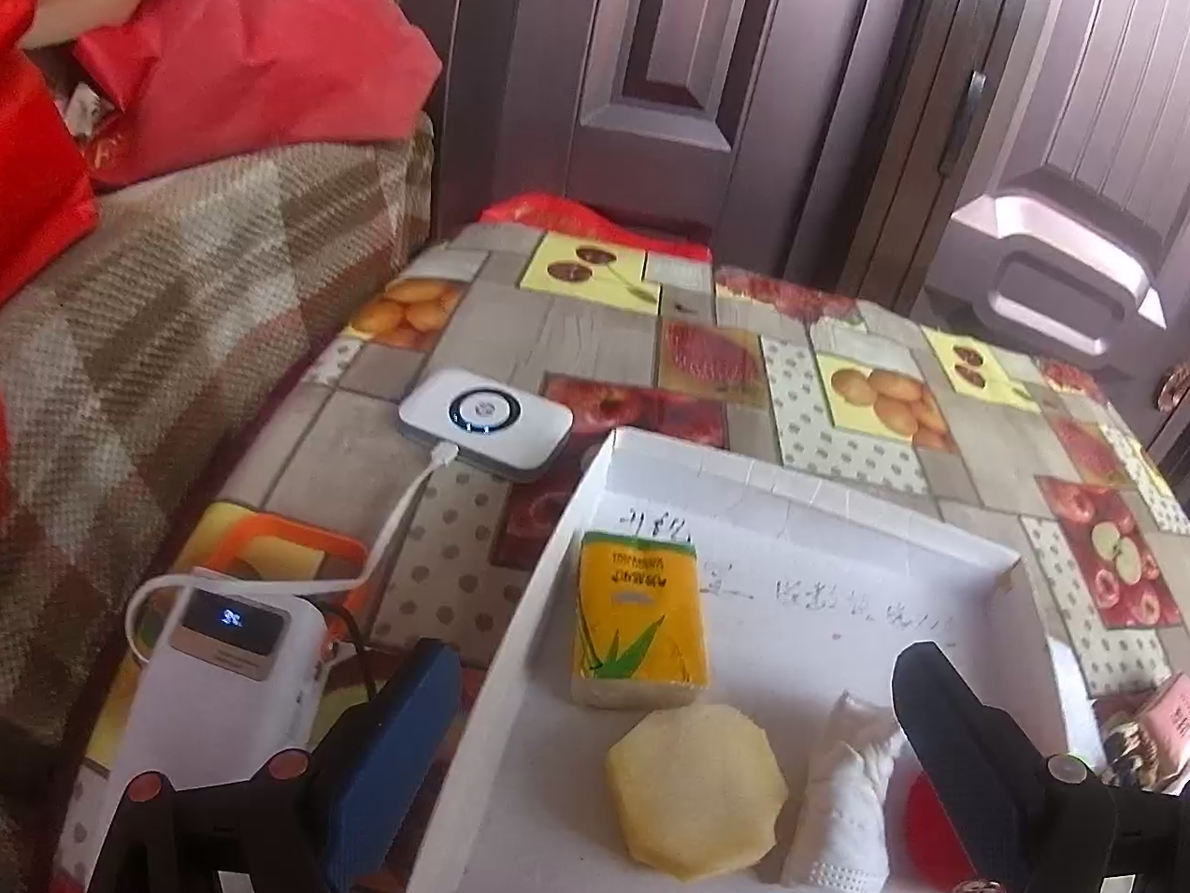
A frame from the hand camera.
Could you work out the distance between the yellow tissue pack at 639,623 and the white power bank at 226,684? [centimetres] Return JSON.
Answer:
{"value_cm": 16.5}
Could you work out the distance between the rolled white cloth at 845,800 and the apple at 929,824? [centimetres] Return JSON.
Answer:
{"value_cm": 4.1}
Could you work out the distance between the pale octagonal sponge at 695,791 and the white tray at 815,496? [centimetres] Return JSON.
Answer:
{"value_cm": 16.9}
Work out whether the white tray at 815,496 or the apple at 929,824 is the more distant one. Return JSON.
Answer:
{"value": "white tray"}
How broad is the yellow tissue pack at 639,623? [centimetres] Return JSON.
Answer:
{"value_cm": 5.1}
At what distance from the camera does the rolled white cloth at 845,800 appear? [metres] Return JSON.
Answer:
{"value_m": 0.184}
